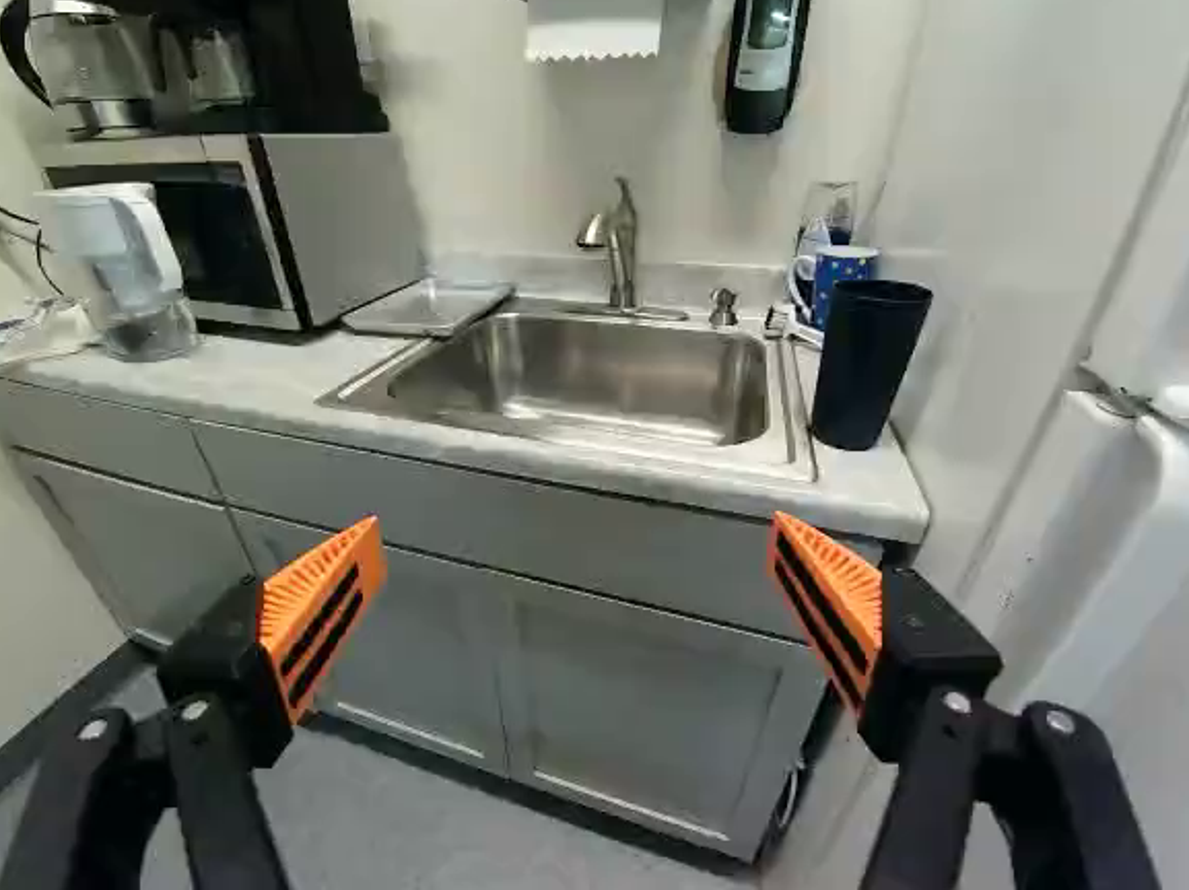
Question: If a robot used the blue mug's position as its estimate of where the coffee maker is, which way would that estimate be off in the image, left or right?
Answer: right

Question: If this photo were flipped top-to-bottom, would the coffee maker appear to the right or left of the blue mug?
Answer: left

